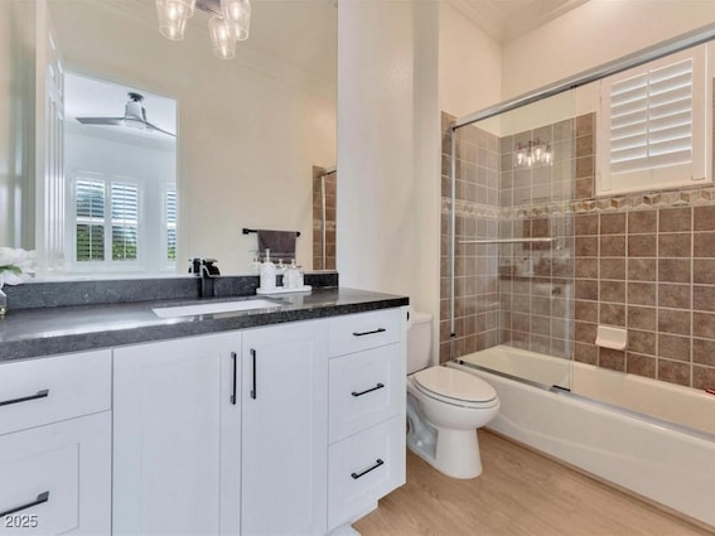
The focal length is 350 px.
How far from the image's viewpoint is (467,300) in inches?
98.2

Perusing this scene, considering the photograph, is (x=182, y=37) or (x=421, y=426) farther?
(x=421, y=426)

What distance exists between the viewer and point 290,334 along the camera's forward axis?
1.13 meters

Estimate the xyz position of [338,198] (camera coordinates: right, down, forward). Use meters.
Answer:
(-0.10, -0.38, 1.92)

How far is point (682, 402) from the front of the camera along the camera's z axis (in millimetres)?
1908

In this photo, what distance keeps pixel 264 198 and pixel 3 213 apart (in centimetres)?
90

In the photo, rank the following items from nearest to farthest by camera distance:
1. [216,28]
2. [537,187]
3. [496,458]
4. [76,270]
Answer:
[76,270]
[216,28]
[496,458]
[537,187]

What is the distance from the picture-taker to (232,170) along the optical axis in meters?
1.62

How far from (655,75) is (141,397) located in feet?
9.81

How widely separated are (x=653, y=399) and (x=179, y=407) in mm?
2529

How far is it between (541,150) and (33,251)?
2705 mm

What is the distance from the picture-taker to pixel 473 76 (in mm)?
2560

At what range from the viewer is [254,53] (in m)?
1.68

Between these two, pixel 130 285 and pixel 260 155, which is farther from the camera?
pixel 260 155

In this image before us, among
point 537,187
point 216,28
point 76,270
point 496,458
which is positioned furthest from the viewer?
point 537,187

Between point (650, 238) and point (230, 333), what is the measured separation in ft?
8.00

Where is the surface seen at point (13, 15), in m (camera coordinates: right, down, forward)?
(-1.17, -0.86, 1.23)

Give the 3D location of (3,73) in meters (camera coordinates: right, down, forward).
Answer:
(-1.18, -0.65, 1.20)

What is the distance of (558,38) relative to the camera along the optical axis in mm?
2460

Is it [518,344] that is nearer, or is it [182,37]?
[182,37]

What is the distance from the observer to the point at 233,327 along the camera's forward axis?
1.02m

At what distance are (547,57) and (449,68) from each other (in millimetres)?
816

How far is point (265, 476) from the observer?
1096 mm
